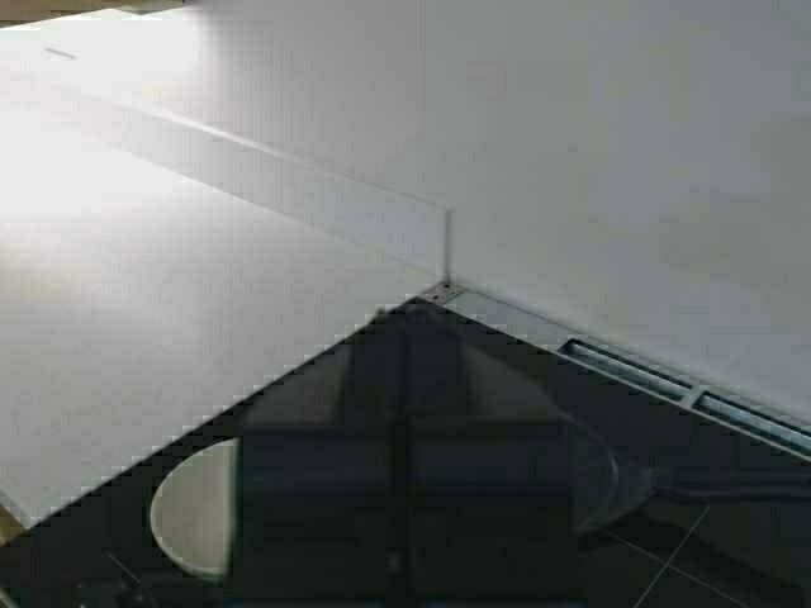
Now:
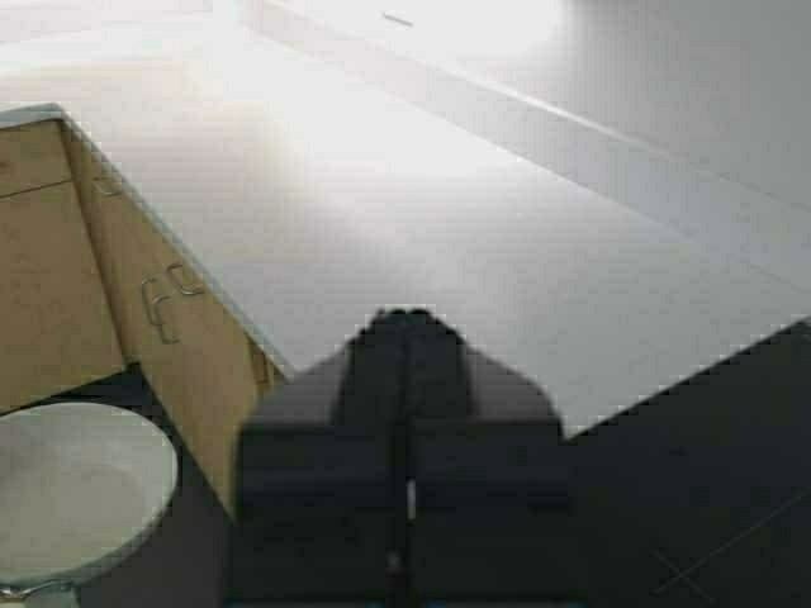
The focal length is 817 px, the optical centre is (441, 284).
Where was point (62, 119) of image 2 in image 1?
out of view
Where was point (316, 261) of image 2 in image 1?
out of view
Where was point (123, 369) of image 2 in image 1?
out of view
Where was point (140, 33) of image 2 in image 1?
out of view
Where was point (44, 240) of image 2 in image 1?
out of view
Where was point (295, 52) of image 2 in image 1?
out of view
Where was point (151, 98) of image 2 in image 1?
out of view
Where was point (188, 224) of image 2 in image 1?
out of view
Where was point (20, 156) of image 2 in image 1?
out of view
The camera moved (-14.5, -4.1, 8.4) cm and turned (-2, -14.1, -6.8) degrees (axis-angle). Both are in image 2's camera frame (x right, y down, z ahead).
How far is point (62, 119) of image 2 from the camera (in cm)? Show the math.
Match in image 1: out of view, so can't triangulate
Depth by eye ≈ 167.3 cm
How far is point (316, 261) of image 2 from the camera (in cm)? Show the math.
Match in image 1: out of view, so can't triangulate
Depth by eye ≈ 106.5 cm
